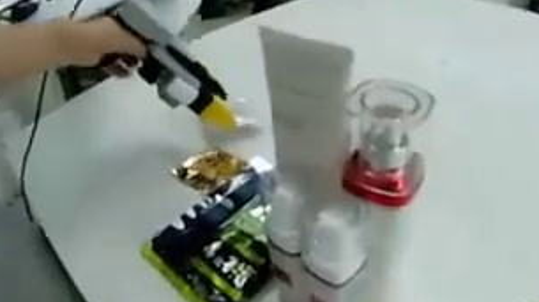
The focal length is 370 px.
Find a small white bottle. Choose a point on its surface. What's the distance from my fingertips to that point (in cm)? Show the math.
Where the fingertips would meet: pixel (356, 301), depth ≈ 12.8 cm
Small white bottle: pixel (334, 249), depth ≈ 17.7 cm
Ahead = object depth - fingertip depth = 17.7 - 12.8 = 4.9 cm
Right of the fingertips ≈ -0.7 cm
Down from the fingertips ≈ -0.7 cm
Straight-line distance = √(ahead² + right² + down²) = √(4.9² + (-0.7)² + (-0.7)²) = 5.0 cm
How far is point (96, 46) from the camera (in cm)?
29.5
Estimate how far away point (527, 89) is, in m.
0.525
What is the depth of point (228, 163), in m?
0.393
